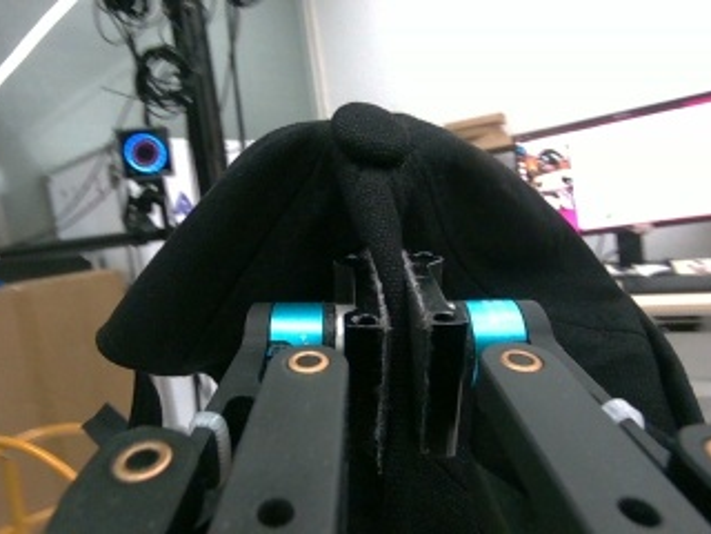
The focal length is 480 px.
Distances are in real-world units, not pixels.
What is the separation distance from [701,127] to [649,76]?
1.706 m

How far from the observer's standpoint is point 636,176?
1.534m

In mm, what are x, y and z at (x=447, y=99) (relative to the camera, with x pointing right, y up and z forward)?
(665, 1221, 3540)

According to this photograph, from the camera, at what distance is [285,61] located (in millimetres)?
3916

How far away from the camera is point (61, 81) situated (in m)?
2.290

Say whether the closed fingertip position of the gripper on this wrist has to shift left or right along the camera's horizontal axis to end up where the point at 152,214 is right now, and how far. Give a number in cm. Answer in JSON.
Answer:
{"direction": "left", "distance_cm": 56.2}

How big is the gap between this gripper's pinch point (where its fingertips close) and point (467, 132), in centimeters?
338.9

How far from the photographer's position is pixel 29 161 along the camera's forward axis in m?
2.182

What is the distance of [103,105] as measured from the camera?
2443 mm

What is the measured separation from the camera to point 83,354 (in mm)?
1751

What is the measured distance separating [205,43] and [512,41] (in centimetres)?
252.7

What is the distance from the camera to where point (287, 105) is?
3889 millimetres

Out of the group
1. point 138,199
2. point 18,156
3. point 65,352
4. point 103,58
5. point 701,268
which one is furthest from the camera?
point 103,58

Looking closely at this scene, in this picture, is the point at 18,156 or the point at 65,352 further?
the point at 18,156

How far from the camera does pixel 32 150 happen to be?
2.189 metres

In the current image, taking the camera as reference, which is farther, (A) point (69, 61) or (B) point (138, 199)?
(A) point (69, 61)

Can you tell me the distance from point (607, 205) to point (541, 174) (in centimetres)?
23.0

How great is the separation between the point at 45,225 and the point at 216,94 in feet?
4.517

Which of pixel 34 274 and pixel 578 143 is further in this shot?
pixel 34 274

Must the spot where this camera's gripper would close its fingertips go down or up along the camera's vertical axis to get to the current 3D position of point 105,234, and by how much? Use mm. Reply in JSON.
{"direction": "up", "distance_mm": 92}

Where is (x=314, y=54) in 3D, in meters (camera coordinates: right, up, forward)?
(-0.357, 1.818, 4.112)

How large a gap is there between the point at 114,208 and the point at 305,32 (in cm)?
289.4

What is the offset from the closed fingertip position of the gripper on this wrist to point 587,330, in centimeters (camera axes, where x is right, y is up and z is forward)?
(6.0, -1.1, 2.2)

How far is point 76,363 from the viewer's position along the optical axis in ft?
5.676

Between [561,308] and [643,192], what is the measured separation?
5.383 ft

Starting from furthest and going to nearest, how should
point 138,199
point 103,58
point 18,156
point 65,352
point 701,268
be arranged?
point 103,58
point 18,156
point 65,352
point 701,268
point 138,199

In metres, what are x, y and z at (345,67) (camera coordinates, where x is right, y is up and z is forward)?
(-0.088, 1.642, 3.977)
